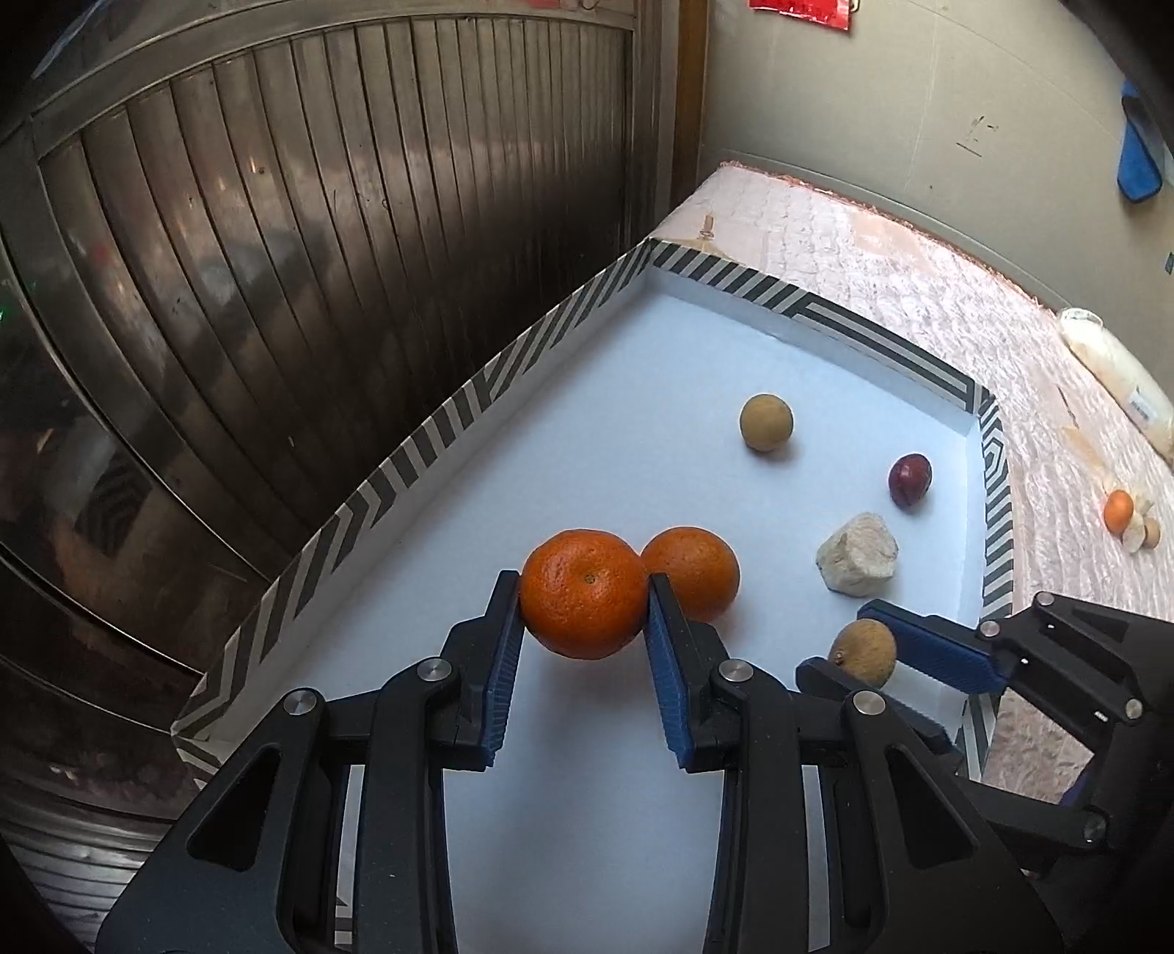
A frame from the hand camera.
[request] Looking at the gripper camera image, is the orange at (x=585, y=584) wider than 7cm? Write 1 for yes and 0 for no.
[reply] 0
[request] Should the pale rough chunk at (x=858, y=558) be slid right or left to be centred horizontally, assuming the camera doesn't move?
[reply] Left.
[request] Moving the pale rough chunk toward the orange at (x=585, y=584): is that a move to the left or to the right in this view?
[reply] Left.
